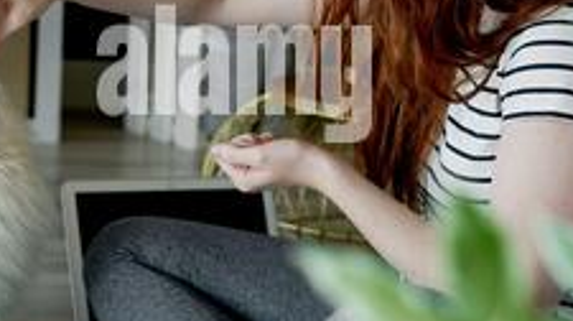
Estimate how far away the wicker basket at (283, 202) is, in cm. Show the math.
Edges: (201, 160), (354, 160)
Real span ≈ 21.7 cm
Span in pixels = 354 − 201 = 153 px
Focal length ≈ 1710 px
Depth = focal length × real span / span in pixels = 1710 × 21.7 / 153 = 242.5 cm
